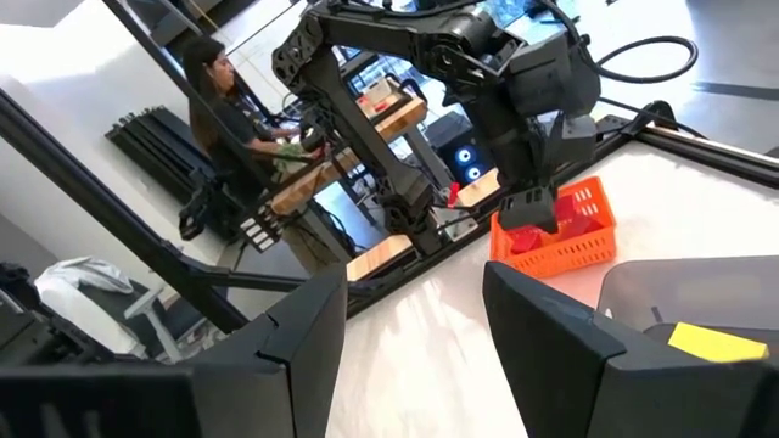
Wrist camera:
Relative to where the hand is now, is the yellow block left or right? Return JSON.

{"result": "right"}

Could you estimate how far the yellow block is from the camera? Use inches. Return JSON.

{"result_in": 12.8}

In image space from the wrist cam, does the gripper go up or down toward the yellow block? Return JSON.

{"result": "down"}

